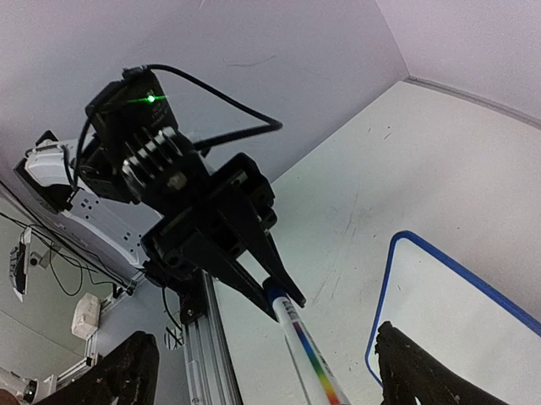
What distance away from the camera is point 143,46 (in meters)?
0.523

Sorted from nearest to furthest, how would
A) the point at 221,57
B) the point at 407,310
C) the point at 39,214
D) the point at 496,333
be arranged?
the point at 496,333 < the point at 407,310 < the point at 221,57 < the point at 39,214

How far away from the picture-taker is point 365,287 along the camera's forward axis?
0.414 meters

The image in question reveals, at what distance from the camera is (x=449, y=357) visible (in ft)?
0.592

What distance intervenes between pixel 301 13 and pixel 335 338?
2.191 ft

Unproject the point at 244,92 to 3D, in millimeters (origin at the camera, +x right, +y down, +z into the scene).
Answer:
(-45, -258, 642)

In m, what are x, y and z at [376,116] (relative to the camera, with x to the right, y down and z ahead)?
(0.279, -0.215, 0.665)

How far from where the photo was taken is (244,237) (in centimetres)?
18.1

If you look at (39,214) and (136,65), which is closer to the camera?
(136,65)

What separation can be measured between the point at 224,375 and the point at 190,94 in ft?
1.894

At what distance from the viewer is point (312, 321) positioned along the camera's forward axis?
1.414ft

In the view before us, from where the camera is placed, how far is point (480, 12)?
1.123 ft

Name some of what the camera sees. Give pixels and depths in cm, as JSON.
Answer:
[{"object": "marker", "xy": [308, 350], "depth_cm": 10.0}]

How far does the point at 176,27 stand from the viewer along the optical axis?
52.3 centimetres

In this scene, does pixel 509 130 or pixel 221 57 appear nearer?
pixel 509 130

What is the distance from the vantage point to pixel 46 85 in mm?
490

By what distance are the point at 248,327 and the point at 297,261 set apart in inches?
5.98

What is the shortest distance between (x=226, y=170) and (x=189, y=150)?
0.254 feet
